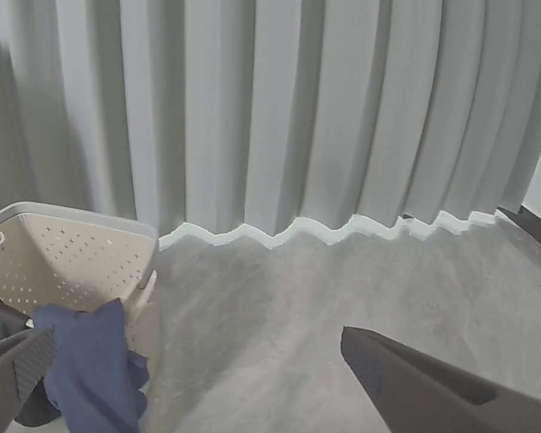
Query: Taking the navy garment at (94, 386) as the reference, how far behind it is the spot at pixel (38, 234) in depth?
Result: ~223 mm
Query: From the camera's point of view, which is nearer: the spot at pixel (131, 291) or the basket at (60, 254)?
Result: the spot at pixel (131, 291)
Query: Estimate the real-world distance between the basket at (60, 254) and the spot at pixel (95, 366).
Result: ~378 mm
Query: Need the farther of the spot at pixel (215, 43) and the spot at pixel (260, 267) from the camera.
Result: the spot at pixel (260, 267)
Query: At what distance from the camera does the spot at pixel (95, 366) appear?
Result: ~345 mm
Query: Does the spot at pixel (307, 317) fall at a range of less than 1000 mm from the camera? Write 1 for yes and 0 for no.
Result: 1
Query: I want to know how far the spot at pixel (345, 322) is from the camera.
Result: ~869 mm
